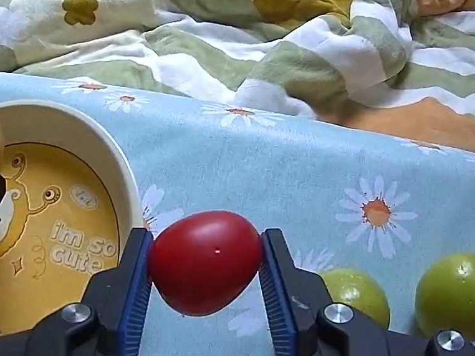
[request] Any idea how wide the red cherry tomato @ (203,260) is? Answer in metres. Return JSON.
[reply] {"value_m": 0.034}
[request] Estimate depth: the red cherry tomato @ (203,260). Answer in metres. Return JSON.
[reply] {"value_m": 0.101}
